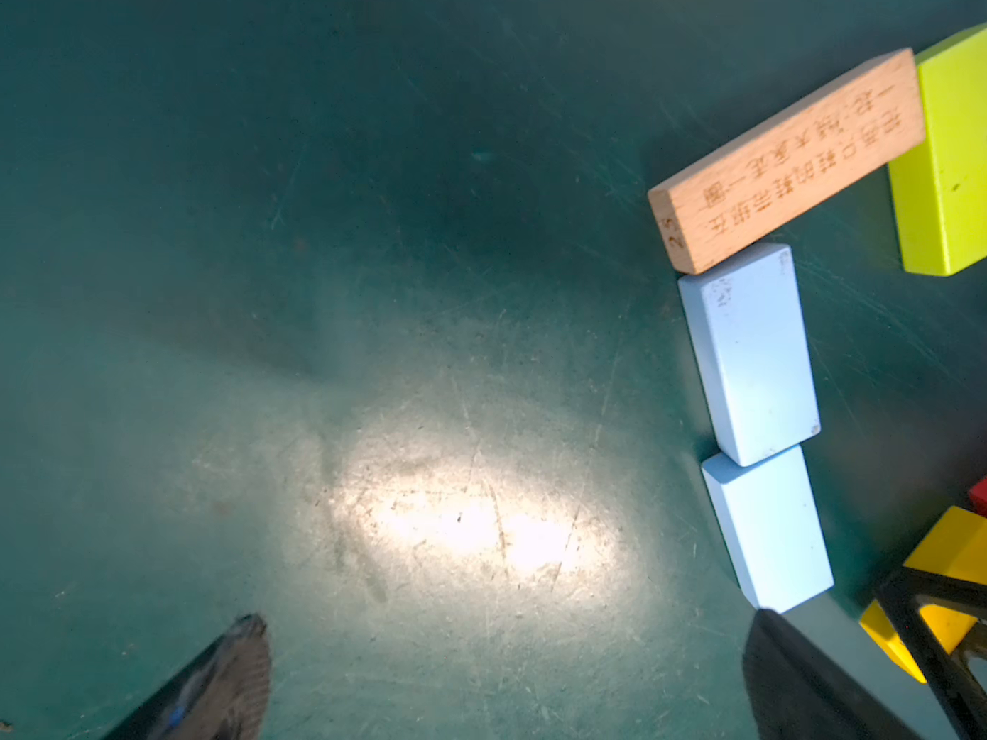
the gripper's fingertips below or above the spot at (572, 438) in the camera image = below
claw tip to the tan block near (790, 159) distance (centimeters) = 12.6
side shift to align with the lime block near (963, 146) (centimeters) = 12.9 right
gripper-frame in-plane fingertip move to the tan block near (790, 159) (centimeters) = 7.6 right, then 6.8 up
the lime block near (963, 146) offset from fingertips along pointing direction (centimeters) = 8.1
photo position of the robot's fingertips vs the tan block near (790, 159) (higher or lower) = lower
